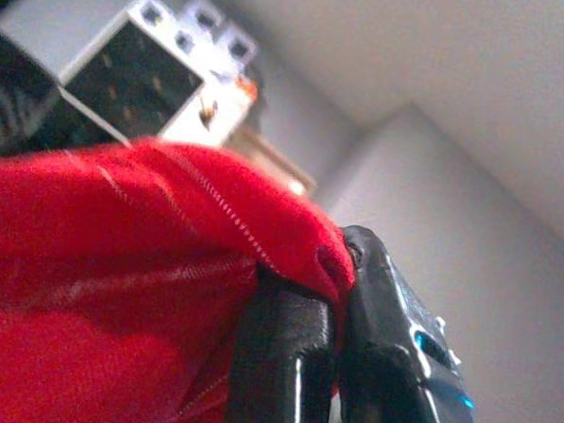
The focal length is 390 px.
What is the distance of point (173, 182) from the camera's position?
0.251 feet

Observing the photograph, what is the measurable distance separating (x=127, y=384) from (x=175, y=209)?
3.8cm

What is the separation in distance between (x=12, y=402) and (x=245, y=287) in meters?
0.052

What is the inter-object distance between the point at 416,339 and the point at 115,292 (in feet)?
0.204

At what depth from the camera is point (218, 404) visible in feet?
0.275

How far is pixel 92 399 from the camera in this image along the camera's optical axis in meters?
0.080

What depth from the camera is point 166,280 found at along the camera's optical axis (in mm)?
83

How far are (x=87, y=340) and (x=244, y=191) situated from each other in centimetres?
4.8

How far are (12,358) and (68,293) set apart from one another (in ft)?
0.053

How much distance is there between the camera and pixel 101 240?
0.278 feet

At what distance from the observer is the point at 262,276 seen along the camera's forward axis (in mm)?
72

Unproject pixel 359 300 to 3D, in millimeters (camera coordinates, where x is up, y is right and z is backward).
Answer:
(-15, 13, -63)

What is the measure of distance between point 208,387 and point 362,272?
44 mm

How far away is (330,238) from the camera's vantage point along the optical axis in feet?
0.219

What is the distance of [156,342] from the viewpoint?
84mm

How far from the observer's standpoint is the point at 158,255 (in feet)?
0.274

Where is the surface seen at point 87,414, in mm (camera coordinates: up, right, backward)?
(-41, -39, -78)

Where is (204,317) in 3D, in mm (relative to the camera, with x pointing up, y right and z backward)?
(-23, -17, -85)
